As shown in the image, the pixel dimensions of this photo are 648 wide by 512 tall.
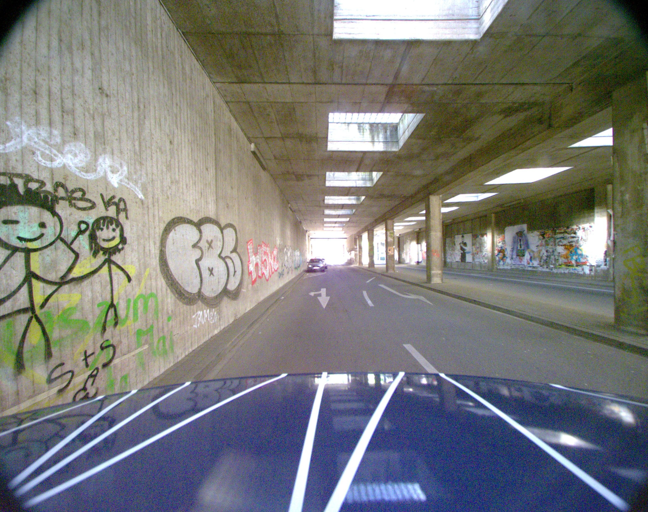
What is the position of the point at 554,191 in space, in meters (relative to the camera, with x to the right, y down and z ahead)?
(12.95, -3.78, 12.89)

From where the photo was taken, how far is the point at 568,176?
10035 mm

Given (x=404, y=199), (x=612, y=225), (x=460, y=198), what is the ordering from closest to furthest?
1. (x=612, y=225)
2. (x=404, y=199)
3. (x=460, y=198)

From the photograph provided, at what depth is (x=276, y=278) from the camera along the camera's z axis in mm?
10370

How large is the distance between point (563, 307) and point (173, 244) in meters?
9.69

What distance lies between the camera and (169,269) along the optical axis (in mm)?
3142

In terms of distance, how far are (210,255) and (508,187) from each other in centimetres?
1389

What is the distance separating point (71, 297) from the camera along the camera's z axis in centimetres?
194

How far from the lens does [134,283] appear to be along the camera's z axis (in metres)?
2.58

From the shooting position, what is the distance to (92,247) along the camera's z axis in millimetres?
2108

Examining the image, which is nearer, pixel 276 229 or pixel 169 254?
pixel 169 254

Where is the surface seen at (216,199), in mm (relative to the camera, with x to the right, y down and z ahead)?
(-2194, -1198, 4600)

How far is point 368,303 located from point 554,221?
43.4 ft

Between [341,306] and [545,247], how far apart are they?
1425 centimetres

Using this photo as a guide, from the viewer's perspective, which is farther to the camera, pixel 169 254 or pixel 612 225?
pixel 612 225

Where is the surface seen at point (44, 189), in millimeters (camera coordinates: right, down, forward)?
(-2167, -531, 1757)

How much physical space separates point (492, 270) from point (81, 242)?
71.9ft

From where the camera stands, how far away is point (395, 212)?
50.7ft

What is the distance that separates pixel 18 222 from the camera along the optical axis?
5.17 ft

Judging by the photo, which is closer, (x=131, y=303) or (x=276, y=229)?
(x=131, y=303)

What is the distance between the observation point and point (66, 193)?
6.27ft

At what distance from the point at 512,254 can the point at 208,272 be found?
19.4 m

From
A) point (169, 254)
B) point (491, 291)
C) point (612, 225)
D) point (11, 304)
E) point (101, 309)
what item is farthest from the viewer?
point (491, 291)
